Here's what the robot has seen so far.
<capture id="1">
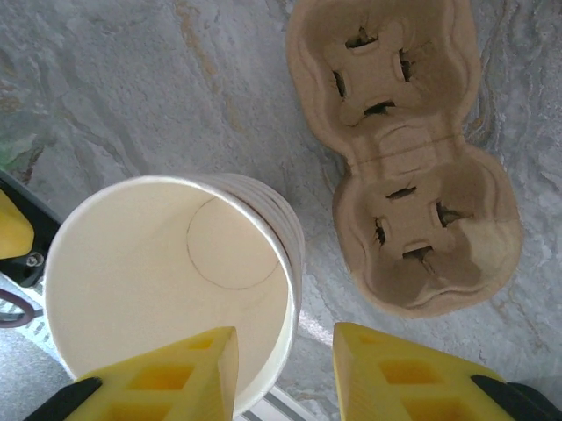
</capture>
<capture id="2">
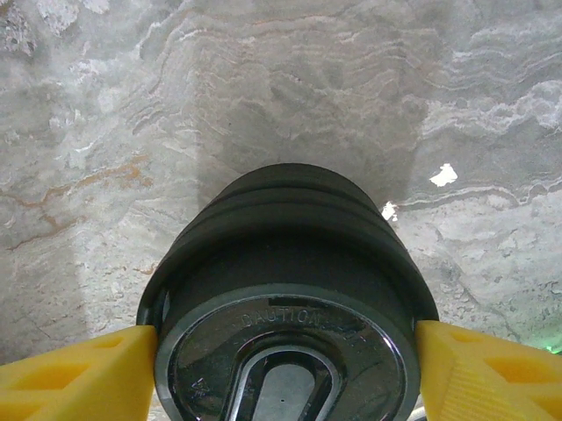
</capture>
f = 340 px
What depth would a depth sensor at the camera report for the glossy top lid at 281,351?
Approx. 8.2cm
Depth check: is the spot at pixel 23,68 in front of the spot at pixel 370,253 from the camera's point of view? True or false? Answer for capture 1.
False
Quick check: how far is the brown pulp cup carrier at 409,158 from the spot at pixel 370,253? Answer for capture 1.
Approx. 6.3cm
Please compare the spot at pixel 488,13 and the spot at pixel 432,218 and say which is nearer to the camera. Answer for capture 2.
The spot at pixel 488,13
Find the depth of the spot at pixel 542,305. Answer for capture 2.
Approx. 16.3cm
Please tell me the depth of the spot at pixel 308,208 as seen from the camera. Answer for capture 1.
Approx. 30.0cm
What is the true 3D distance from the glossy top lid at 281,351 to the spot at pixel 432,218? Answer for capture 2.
Approx. 10.2cm
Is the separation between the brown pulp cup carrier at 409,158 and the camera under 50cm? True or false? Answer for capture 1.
True
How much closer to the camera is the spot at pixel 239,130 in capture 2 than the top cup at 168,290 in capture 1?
4.4cm
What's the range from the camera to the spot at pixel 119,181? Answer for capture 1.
Approx. 30.9cm
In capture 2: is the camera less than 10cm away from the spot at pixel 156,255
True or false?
False
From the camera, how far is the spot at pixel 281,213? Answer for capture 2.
Approx. 8.6cm
